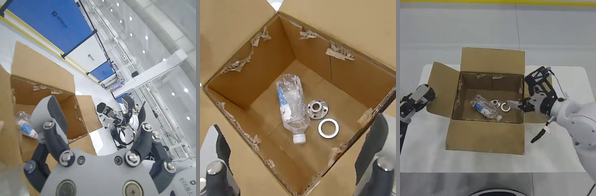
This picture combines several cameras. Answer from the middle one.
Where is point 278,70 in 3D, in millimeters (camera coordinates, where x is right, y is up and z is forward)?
(-58, 75, 473)

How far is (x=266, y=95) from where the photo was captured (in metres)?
0.467

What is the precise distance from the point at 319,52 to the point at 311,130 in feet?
0.618

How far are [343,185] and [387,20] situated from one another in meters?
0.257

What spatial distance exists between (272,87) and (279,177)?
0.958 feet

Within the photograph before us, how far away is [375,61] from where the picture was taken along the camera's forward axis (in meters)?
0.245

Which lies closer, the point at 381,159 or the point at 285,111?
the point at 381,159

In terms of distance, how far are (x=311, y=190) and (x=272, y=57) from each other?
0.337 meters

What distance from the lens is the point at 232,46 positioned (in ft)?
1.160

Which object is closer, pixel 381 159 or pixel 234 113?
pixel 381 159

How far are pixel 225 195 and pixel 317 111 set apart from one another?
1.114 ft

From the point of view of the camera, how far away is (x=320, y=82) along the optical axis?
1.434 feet

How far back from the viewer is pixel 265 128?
42.6cm

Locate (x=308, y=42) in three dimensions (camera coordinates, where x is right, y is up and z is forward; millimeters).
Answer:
(23, 123, 362)

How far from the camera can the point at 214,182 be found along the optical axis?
70 mm

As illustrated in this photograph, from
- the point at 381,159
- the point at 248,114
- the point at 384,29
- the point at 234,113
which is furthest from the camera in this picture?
the point at 248,114

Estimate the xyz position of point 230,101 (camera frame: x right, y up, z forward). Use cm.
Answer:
(-17.2, -1.3, 40.8)

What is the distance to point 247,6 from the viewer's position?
0.360 meters

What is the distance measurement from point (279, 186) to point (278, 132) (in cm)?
20.5

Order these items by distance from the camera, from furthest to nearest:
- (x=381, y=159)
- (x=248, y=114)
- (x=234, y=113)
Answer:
(x=248, y=114), (x=234, y=113), (x=381, y=159)

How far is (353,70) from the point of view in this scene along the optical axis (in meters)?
0.308

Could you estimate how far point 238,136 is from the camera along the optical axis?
0.263 metres

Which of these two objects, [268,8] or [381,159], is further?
[268,8]
